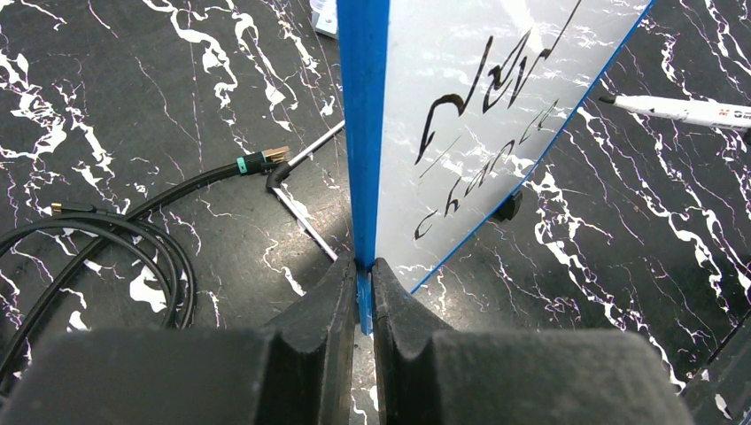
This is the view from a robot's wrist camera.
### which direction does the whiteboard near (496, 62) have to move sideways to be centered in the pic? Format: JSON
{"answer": "left"}

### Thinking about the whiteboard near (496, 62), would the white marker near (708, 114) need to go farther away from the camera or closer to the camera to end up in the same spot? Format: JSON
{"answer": "closer"}

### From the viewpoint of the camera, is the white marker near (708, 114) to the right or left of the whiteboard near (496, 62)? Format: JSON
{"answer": "right"}

